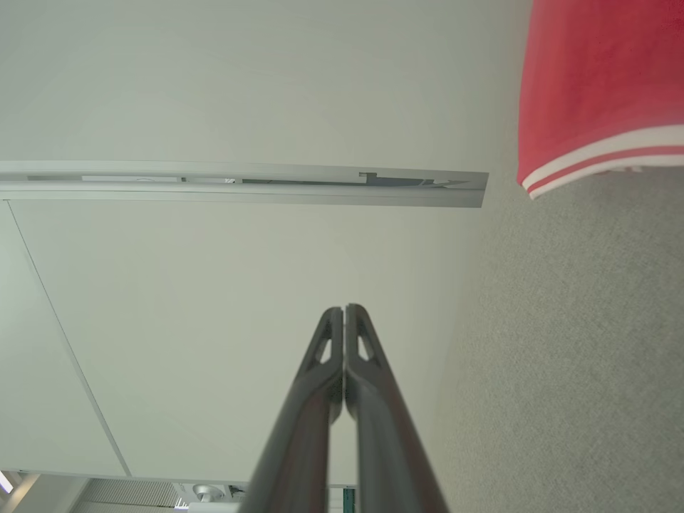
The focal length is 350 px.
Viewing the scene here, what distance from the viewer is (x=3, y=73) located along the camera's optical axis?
2.118 ft

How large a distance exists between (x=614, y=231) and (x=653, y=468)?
119 millimetres

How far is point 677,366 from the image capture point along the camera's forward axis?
145mm

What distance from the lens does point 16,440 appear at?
3.633 feet

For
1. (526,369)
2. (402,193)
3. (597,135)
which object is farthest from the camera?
(402,193)

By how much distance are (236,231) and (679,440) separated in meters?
0.735

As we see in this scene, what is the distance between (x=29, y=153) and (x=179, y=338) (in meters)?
0.506

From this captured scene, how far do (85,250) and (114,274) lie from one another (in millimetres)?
79

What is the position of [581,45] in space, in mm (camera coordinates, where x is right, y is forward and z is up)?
(100, 150, 88)

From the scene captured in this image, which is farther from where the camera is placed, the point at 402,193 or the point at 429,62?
the point at 402,193

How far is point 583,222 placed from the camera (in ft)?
0.707

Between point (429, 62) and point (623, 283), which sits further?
point (429, 62)

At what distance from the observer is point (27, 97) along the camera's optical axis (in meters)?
0.664

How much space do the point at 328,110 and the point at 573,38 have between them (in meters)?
0.543

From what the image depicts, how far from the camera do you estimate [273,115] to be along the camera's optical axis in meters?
0.661

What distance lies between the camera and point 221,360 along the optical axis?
905 millimetres

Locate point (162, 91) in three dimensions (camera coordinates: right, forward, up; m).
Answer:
(-0.325, 0.651, 0.298)

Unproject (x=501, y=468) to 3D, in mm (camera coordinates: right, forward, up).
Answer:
(141, 293, -187)

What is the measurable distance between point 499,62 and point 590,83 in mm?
542

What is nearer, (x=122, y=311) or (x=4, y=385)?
(x=122, y=311)

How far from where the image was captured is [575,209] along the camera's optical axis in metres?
0.225

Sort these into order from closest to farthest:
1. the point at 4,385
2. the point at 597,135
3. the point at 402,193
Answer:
1. the point at 597,135
2. the point at 402,193
3. the point at 4,385

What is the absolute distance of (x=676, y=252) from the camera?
5.96 inches
